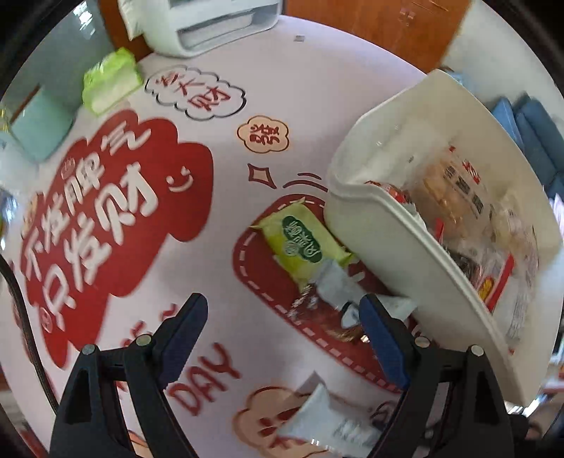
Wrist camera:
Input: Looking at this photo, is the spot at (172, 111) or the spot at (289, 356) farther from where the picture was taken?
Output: the spot at (172, 111)
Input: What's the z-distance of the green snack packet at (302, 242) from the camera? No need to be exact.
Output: approx. 148 mm
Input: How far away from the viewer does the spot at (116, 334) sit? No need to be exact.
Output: approx. 136 mm
